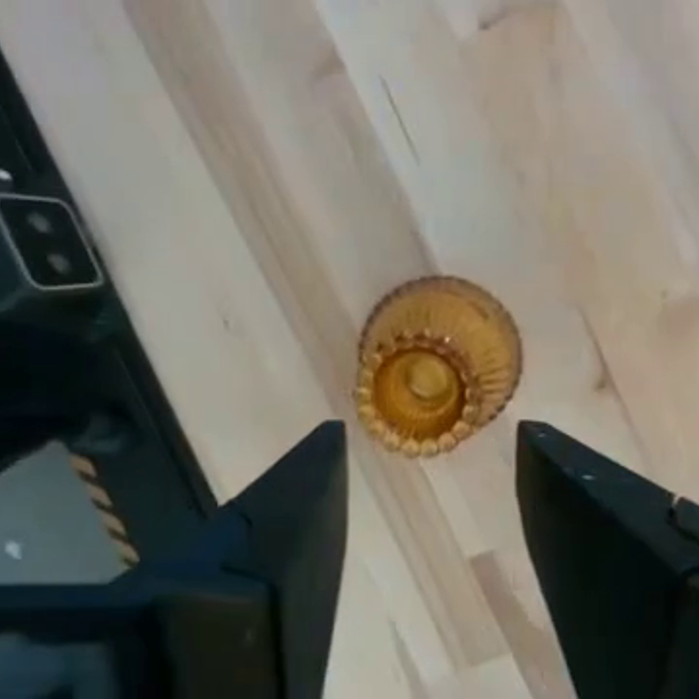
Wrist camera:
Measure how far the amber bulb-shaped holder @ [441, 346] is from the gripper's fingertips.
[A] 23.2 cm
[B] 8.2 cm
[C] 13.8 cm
[B]
